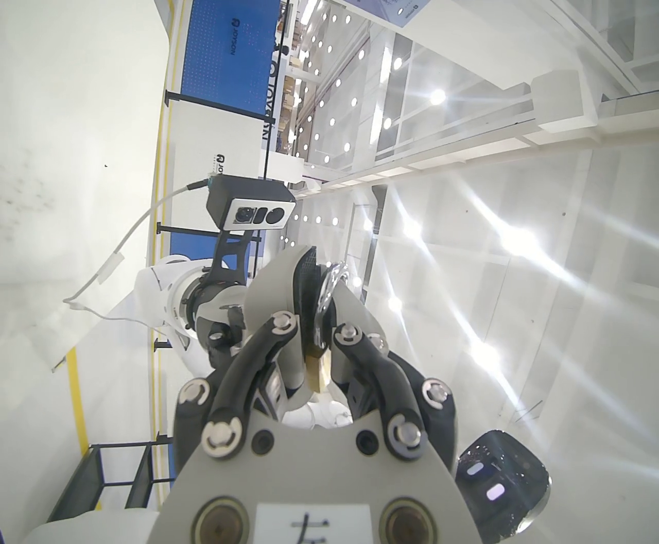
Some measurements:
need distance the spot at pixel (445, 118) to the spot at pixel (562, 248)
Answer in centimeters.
307.8 centimeters.
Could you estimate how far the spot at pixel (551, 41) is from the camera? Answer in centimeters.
235.9 centimeters.
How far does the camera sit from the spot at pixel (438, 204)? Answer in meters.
4.495 meters.
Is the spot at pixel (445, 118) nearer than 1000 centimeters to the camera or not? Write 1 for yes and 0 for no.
1
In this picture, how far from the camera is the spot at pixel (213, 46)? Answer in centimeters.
249.1 centimeters.
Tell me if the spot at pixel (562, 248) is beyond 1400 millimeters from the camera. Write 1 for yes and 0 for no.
1
